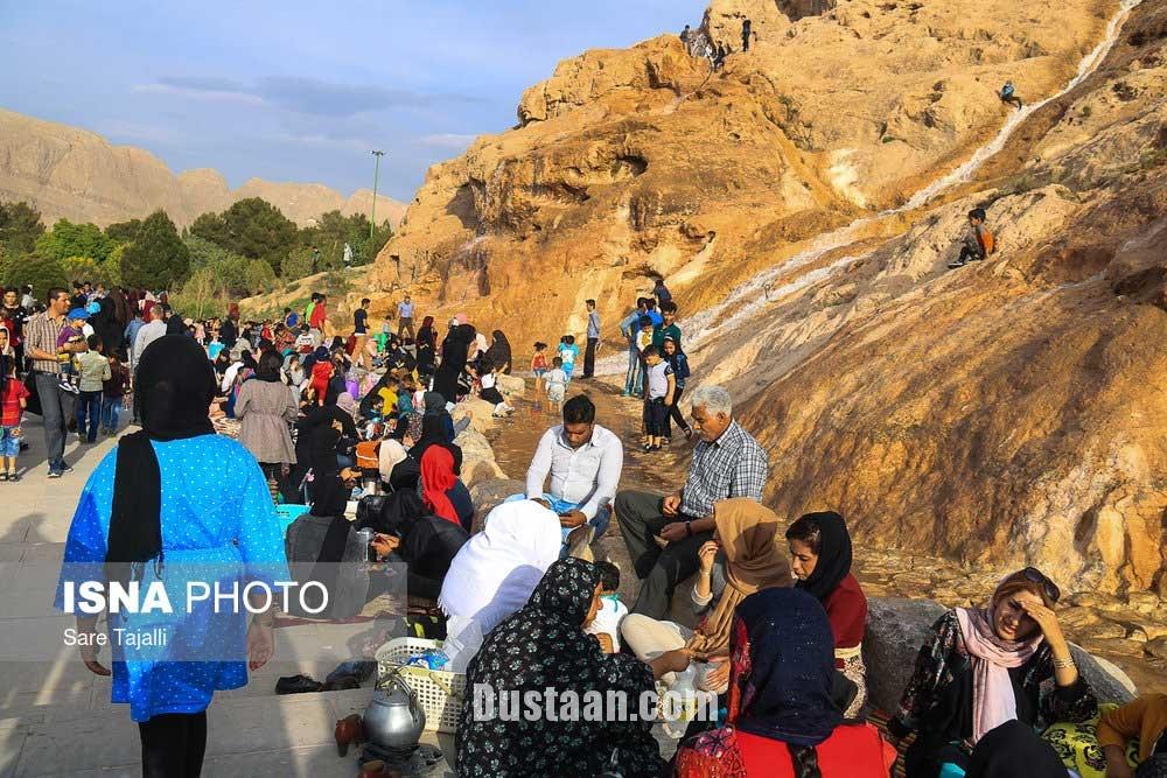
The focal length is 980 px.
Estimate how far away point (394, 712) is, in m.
3.928
